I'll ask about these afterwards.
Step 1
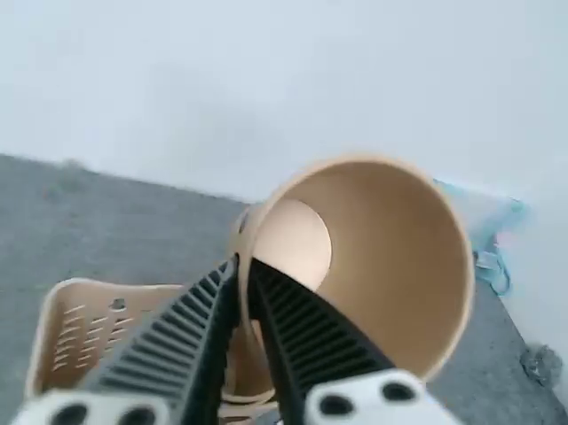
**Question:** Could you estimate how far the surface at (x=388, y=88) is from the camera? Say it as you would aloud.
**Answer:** fifty-three centimetres

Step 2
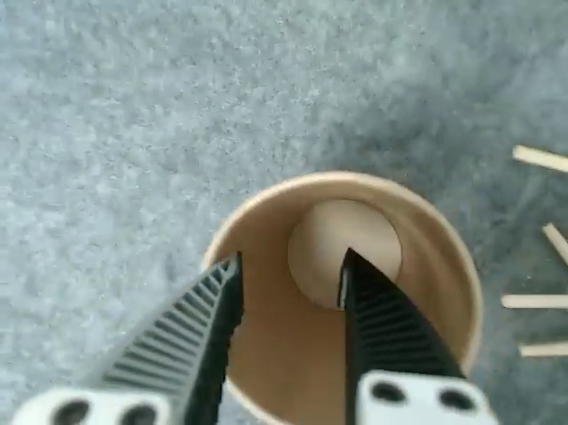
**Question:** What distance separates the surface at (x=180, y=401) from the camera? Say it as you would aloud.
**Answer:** eight centimetres

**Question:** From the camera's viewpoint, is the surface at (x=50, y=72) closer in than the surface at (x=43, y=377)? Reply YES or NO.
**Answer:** YES

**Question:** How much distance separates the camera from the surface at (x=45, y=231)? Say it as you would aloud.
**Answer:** nineteen centimetres

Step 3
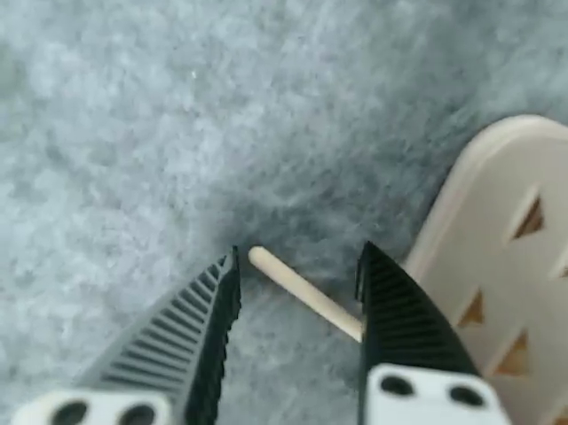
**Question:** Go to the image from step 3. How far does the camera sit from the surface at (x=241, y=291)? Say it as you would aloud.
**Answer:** twelve centimetres

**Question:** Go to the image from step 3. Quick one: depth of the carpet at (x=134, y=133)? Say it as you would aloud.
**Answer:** ten centimetres

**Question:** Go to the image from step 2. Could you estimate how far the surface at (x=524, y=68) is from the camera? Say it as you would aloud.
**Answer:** seventeen centimetres

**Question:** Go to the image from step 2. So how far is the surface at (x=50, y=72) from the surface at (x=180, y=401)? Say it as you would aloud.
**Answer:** sixteen centimetres

